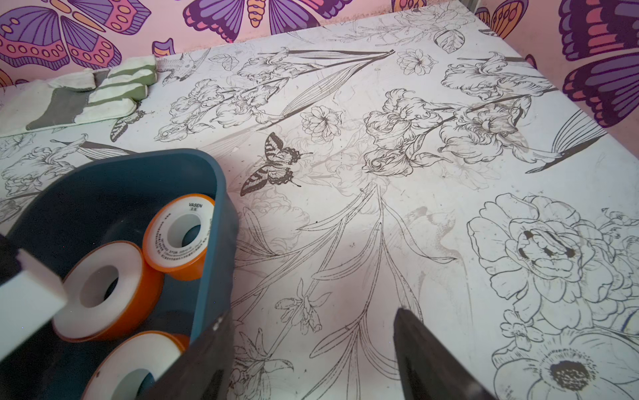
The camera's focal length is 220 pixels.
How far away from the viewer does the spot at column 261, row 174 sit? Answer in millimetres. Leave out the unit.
259
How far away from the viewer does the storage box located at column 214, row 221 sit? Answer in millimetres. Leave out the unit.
157
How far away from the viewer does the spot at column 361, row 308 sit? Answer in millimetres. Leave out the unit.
180
